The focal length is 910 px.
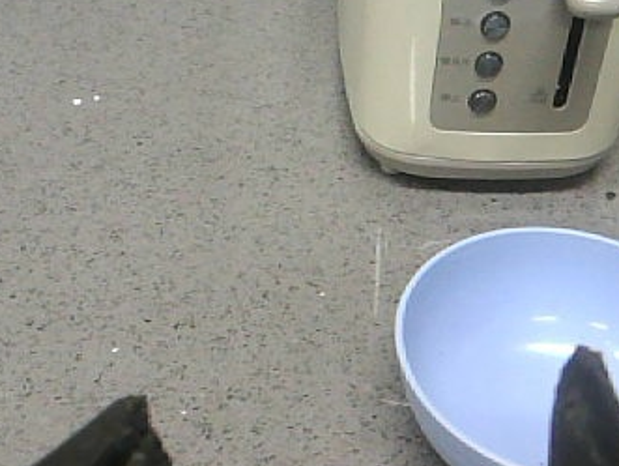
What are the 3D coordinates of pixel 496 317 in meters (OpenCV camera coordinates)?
(0.083, 0.037, 0.400)

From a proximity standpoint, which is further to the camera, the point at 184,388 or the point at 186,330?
the point at 186,330

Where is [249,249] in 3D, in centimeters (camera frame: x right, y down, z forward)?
(-3.0, 0.9, 46.6)

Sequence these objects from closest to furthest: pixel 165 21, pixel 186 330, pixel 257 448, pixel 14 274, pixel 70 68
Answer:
1. pixel 257 448
2. pixel 186 330
3. pixel 14 274
4. pixel 70 68
5. pixel 165 21

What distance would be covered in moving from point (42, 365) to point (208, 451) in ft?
0.290

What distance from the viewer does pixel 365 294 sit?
0.442 meters

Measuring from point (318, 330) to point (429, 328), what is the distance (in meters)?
0.066

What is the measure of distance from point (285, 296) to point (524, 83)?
15.9cm

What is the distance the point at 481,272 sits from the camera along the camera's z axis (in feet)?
1.292

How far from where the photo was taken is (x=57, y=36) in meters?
0.631

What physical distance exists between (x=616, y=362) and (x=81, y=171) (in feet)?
0.987

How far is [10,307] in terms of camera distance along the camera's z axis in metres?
0.434

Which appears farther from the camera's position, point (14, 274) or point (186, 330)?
point (14, 274)

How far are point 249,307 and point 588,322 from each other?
0.156 meters

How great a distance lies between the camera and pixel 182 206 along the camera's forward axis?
0.492 meters

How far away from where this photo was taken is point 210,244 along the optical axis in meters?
0.470

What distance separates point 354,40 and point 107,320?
20.6cm

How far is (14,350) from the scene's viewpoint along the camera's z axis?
0.413 m

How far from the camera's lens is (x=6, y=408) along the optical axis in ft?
1.275

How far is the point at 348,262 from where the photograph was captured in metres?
0.460

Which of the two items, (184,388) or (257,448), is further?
(184,388)

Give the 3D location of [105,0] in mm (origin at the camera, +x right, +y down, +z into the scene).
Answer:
(-144, -164, 674)

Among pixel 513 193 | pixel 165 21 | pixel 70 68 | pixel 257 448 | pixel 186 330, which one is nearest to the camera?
pixel 257 448
